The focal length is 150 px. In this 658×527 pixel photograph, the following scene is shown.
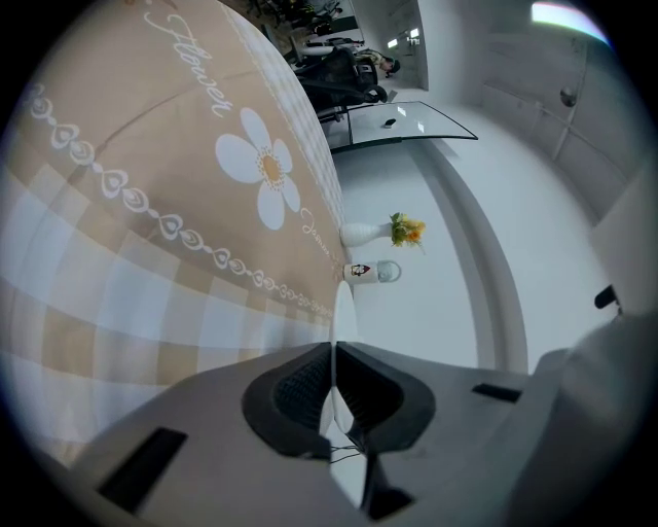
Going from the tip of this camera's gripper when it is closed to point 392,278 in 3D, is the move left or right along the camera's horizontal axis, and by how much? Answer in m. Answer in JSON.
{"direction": "right", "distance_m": 0.223}

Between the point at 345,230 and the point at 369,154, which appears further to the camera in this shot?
the point at 369,154

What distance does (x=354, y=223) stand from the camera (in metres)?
0.587

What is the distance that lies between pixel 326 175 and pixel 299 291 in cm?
43.2

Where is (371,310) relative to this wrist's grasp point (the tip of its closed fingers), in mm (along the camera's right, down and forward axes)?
(183, 163, 583)

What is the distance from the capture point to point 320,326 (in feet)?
1.032

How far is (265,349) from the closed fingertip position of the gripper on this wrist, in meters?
0.101

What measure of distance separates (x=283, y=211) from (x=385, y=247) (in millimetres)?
694

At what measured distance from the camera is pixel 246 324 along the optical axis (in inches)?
5.32

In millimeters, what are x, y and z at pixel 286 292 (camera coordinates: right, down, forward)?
(-62, 41, 212)

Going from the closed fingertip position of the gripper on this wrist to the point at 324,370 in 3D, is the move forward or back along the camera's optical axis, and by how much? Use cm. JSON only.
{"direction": "back", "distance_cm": 1.9}

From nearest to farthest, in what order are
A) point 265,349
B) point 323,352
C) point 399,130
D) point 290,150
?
point 323,352 < point 265,349 < point 290,150 < point 399,130

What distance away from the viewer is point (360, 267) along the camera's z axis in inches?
22.45

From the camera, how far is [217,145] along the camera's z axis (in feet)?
0.355

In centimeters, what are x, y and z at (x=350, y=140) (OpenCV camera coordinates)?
(12.8, -80.7, 85.7)

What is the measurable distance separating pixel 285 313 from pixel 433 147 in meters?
1.480

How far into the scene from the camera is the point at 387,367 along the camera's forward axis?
0.219 ft

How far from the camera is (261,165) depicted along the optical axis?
0.176 m

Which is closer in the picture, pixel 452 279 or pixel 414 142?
pixel 452 279

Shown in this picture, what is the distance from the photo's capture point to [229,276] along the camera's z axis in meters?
0.125

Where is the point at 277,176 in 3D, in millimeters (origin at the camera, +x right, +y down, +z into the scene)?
(-81, -132, 211)

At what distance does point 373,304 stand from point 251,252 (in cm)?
65.0

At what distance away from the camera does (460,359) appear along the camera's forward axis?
0.485m

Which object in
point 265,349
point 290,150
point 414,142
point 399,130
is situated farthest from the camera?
point 414,142

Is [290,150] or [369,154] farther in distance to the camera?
[369,154]

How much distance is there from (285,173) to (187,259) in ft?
0.690

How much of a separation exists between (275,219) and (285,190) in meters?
0.066
